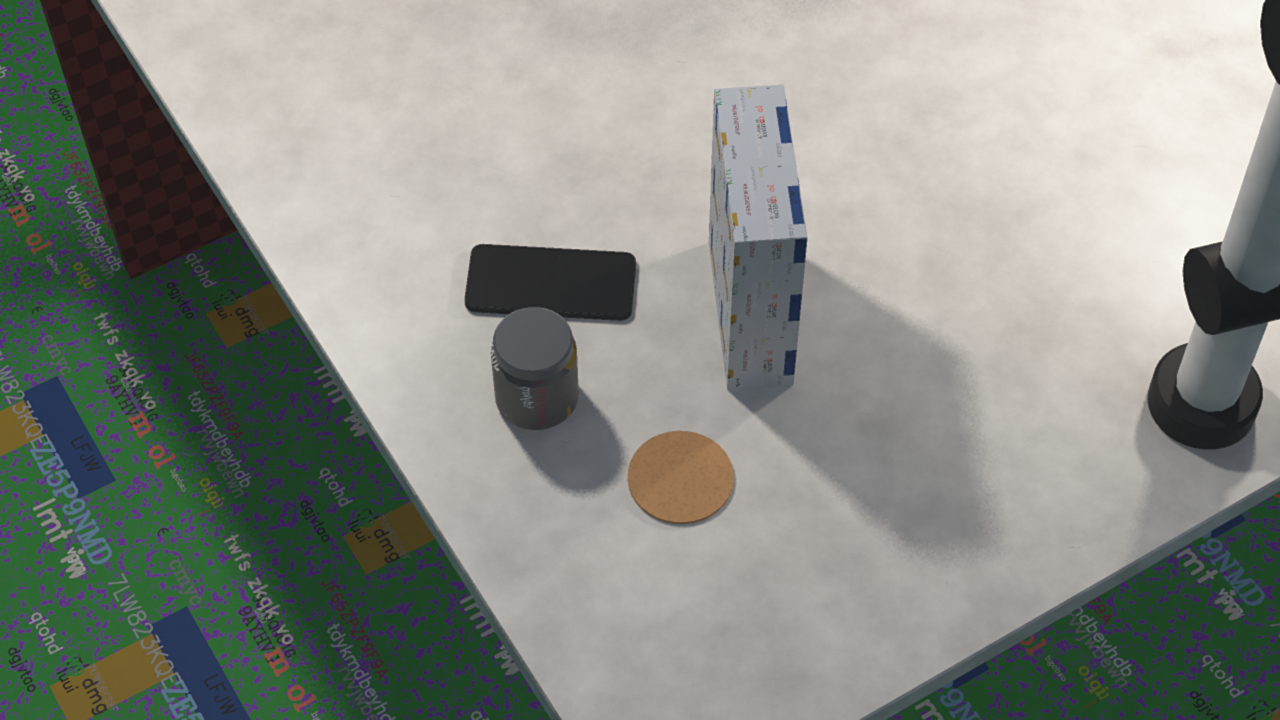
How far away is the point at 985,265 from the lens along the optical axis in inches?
86.76

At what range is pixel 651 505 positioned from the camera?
80.99 inches

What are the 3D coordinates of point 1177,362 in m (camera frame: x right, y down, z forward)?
(0.480, 0.002, 2.101)

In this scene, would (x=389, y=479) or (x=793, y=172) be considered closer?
(x=793, y=172)

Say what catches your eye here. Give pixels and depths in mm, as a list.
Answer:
- box (756,236): 1944 mm
- coaster (680,477): 2073 mm

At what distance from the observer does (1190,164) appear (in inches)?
89.34

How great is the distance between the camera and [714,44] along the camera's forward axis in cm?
235.5

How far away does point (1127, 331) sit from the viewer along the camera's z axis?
2.162 metres

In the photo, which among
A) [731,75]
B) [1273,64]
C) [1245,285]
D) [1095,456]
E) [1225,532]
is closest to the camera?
[1273,64]

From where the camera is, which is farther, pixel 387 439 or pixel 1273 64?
pixel 387 439

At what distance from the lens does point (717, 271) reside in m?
2.138

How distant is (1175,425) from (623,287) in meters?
0.514

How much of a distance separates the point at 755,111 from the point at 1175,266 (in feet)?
1.511

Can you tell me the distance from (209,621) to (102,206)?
2.173 ft

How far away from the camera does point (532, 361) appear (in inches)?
79.97

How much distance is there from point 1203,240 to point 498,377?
687 mm

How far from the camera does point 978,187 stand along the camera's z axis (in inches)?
88.76

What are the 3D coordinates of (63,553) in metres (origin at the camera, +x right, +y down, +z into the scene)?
(-0.709, 0.238, 2.892)
